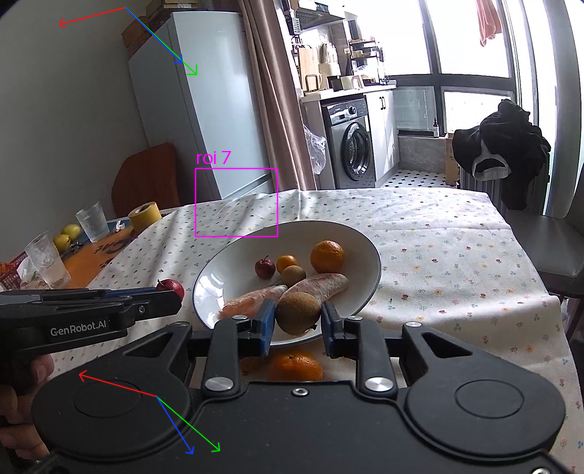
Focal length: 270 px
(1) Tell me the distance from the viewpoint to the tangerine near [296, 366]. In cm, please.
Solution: The tangerine near [296, 366] sits 18.6 cm from the camera.
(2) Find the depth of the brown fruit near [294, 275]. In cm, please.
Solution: The z-distance from the camera to the brown fruit near [294, 275] is 29.6 cm.
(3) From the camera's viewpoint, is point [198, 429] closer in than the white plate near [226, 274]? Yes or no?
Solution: Yes
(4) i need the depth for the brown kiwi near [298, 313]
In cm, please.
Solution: Judging by eye, the brown kiwi near [298, 313] is 12.9 cm from the camera.
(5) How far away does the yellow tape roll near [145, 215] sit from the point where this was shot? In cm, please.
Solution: Along the camera's viewing axis, the yellow tape roll near [145, 215] is 56.5 cm out.
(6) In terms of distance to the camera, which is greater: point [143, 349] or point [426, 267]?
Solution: Measured from the camera, the farther of point [143, 349] and point [426, 267] is point [426, 267].
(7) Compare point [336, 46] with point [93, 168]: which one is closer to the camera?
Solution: Checking point [336, 46] against point [93, 168], the one with less depth is point [93, 168].
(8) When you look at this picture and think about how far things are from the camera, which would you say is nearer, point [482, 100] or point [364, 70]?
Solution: In this photo, of point [482, 100] and point [364, 70], the one closer to the camera is point [482, 100].
